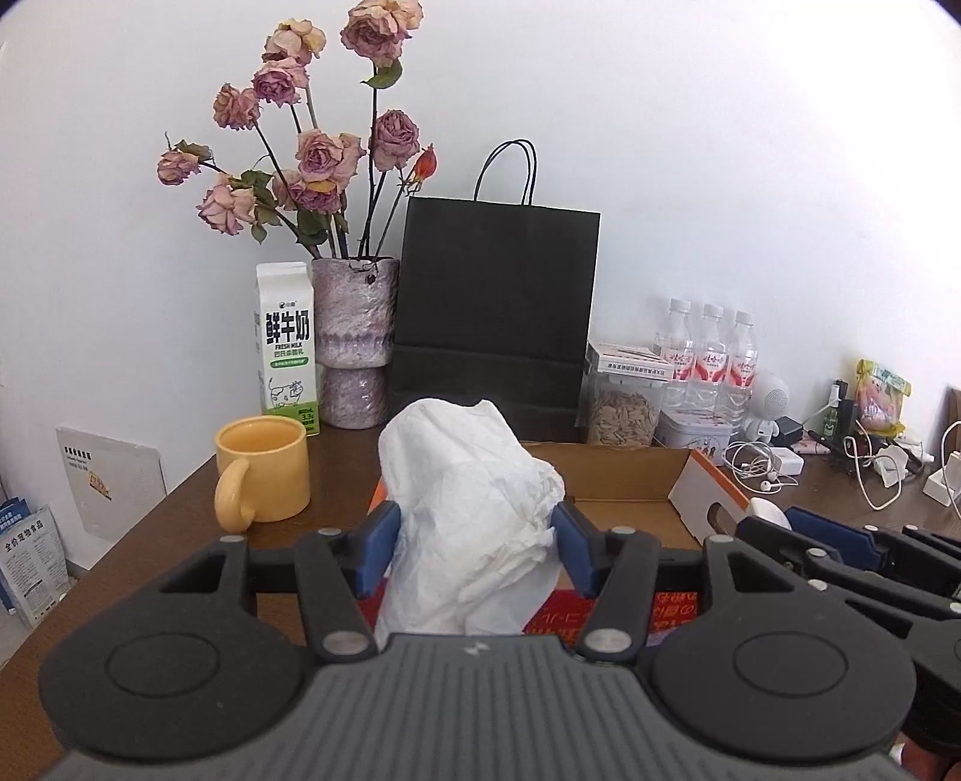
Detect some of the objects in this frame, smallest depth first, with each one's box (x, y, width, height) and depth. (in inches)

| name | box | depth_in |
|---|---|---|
| dried pink rose | [253, 58, 55, 47] | 13.9 |
| dried pink rose | [262, 19, 64, 46] | 14.6 |
| yellow mug | [214, 415, 96, 118] | 14.7 |
| dried pink rose | [213, 84, 48, 46] | 16.2 |
| dried pink rose | [296, 130, 70, 62] | 16.5 |
| dried pink rose | [197, 174, 58, 62] | 16.7 |
| dried pink rose | [370, 110, 50, 62] | 17.2 |
| dried pink rose | [157, 150, 43, 36] | 17.3 |
| dried pink rose | [290, 180, 52, 34] | 18.4 |
| milk carton | [255, 262, 65, 173] | 20.7 |
| flower vase | [312, 258, 87, 171] | 22.2 |
| black paper bag | [390, 139, 210, 302] | 22.6 |
| clear plastic food jar | [584, 344, 89, 102] | 22.9 |
| clear plastic bottle | [685, 304, 43, 108] | 25.3 |
| clear plastic bottle | [653, 299, 41, 112] | 25.8 |
| clear plastic bottle | [718, 311, 40, 120] | 25.8 |

